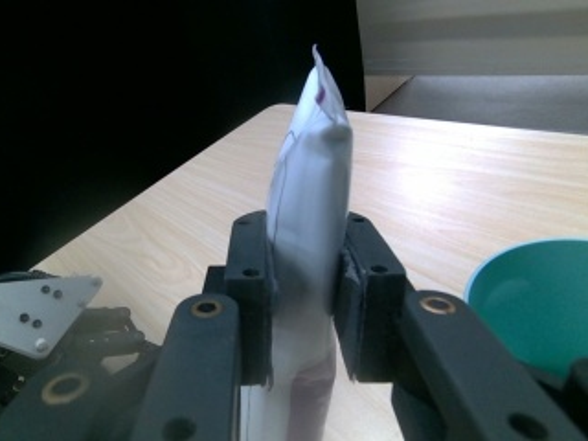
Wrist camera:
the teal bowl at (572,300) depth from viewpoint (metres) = 0.21
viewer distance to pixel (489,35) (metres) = 1.43
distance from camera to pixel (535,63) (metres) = 1.39
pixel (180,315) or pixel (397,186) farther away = pixel (397,186)
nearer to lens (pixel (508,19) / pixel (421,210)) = pixel (421,210)
